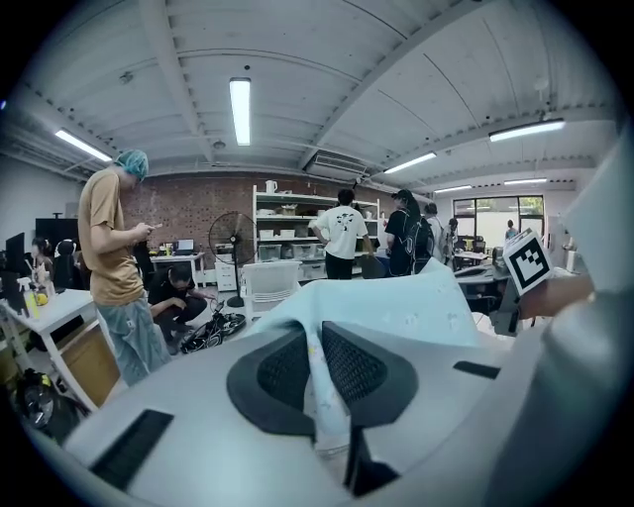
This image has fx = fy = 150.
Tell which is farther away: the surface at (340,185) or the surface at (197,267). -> The surface at (340,185)
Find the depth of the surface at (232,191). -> 290cm
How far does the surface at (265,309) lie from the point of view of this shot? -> 124cm
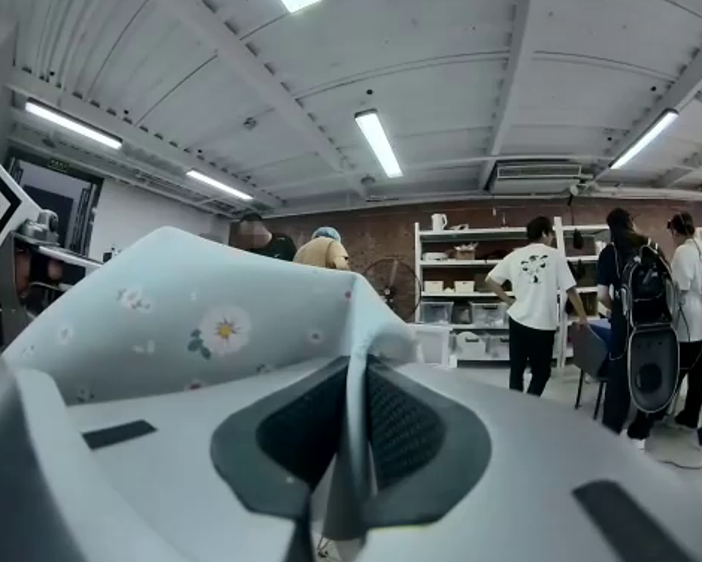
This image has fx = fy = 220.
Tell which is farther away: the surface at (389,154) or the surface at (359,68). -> The surface at (389,154)
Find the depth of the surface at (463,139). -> 227cm
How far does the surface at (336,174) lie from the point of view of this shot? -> 301cm
